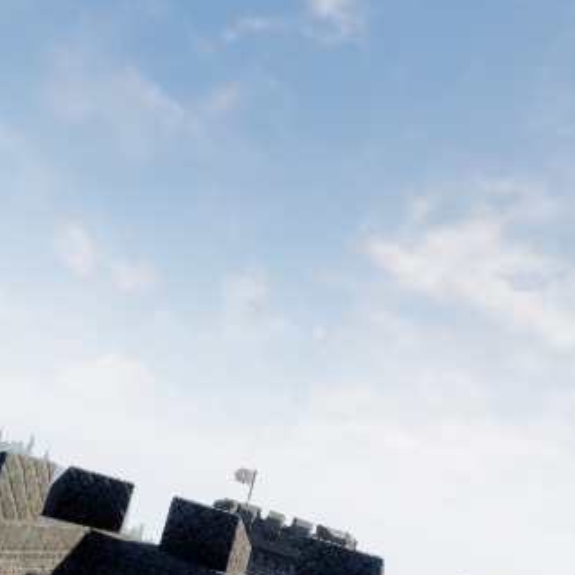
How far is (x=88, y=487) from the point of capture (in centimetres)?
1033

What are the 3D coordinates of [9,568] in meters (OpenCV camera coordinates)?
(-4.25, 4.32, 7.97)

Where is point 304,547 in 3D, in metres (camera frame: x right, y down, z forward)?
(0.24, 4.43, 9.37)

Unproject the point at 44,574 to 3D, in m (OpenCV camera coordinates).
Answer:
(-4.08, 4.82, 8.77)

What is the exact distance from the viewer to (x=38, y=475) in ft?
28.9

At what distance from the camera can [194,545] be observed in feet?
31.8

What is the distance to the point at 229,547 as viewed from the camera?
9.57 meters

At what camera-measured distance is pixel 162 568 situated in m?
9.38

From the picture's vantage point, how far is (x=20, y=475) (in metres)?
8.40

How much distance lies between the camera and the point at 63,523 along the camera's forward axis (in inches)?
374

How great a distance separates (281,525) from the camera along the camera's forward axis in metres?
47.8

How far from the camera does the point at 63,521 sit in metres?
9.75

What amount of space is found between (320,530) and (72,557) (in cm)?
5174
